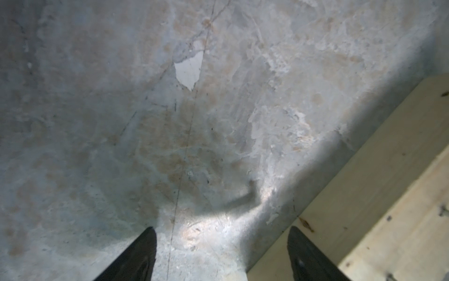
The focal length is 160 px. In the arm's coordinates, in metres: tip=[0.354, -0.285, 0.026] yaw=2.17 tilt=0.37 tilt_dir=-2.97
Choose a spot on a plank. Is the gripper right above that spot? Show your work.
Plank: at (395, 156)
Where the gripper would land: (218, 218)
Gap right in the picture ≈ 0.110 m
Gap up in the picture ≈ 0.042 m
Picture right, in the arm's axes = (cos(yaw), sin(yaw)) = (cos(2.17), sin(2.17)) = (-0.564, 0.826)
Picture up, in the arm's axes = (-sin(yaw), cos(yaw)) = (-0.826, -0.564)
Move = gap right × picture right + gap up × picture up = 0.110 × (-0.564, 0.826) + 0.042 × (-0.826, -0.564) = (-0.097, 0.067) m
Target = tip + move = (0.354, -0.285) + (-0.097, 0.067) = (0.257, -0.218) m
Length of the move = √((-0.097)² + 0.067²) = 0.118 m
Lined up (within 0.02 m)? 0.118 ≥ 0.02, so no
